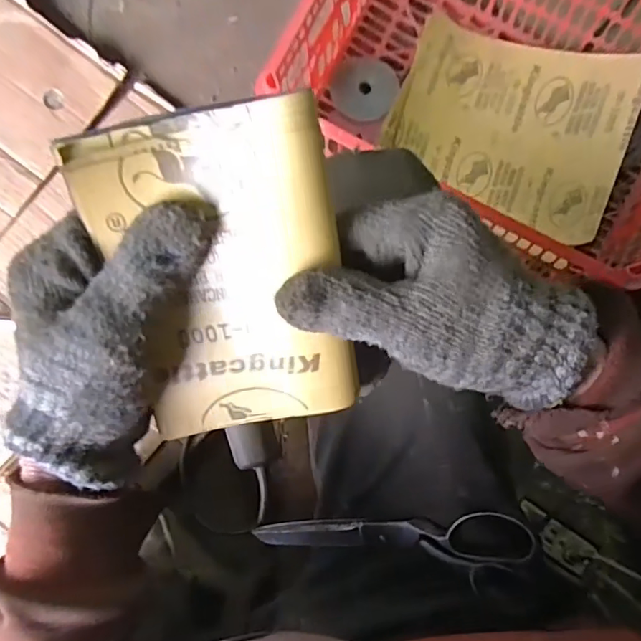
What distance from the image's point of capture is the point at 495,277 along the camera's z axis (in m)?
0.24

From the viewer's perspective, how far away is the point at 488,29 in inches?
29.62

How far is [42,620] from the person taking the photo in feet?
0.75

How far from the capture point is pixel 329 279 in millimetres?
248

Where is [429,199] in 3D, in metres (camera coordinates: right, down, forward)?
(0.050, -0.050, 0.257)

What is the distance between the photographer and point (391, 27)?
2.487ft

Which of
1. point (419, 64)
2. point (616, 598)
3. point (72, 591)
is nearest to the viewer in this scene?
point (72, 591)

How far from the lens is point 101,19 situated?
774mm

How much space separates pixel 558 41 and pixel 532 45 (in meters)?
0.03

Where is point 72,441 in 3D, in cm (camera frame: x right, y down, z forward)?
(-11.5, 5.9, 24.3)

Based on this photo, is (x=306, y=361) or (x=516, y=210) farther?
(x=516, y=210)

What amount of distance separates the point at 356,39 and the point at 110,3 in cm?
31.9

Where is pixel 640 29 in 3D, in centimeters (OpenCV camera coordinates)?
(35.3, -30.4, 66.1)

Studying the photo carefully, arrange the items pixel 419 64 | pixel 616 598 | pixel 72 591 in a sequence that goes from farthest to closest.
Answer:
pixel 419 64 → pixel 616 598 → pixel 72 591

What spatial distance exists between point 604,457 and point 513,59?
62.1cm

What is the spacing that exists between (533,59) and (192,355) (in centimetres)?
65.4

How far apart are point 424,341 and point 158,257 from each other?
0.12m

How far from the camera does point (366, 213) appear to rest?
0.873 ft

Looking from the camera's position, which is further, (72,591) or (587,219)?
(587,219)

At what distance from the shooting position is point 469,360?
0.804 ft

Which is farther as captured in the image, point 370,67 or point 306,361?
point 370,67

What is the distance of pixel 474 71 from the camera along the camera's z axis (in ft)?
2.42
